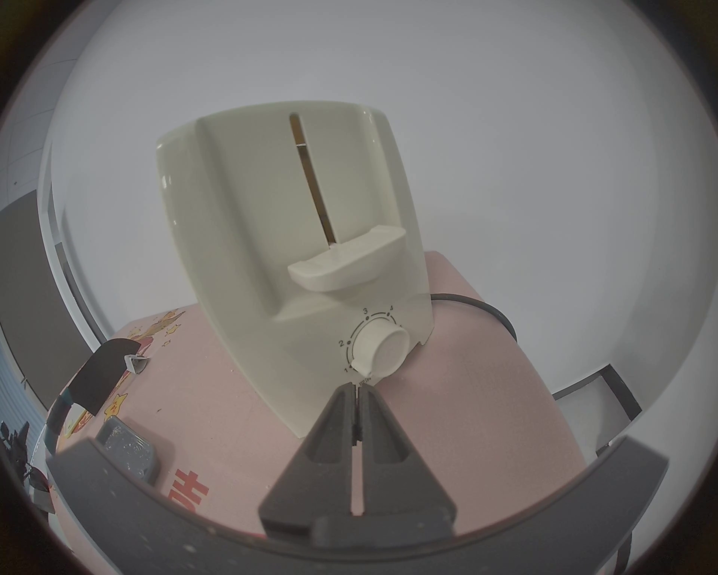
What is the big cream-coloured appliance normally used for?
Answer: Toasting bread
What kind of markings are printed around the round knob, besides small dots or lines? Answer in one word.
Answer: Numbers
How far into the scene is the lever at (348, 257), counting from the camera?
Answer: 65 mm
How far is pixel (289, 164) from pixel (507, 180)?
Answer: 345 mm
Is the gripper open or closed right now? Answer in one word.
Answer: Closed
